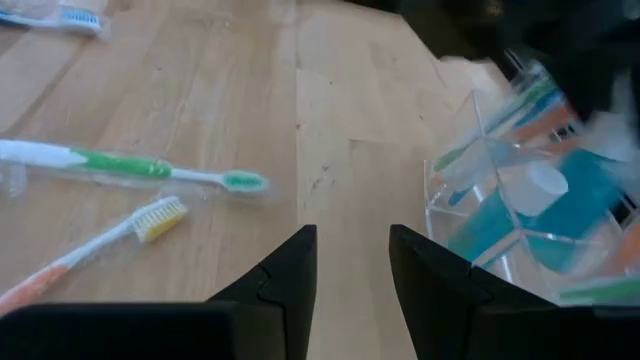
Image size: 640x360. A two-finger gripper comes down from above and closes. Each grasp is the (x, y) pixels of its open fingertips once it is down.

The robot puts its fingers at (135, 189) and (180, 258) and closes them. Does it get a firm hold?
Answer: Yes

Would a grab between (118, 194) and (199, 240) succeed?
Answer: Yes

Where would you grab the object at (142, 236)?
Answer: [[144, 197], [175, 245]]

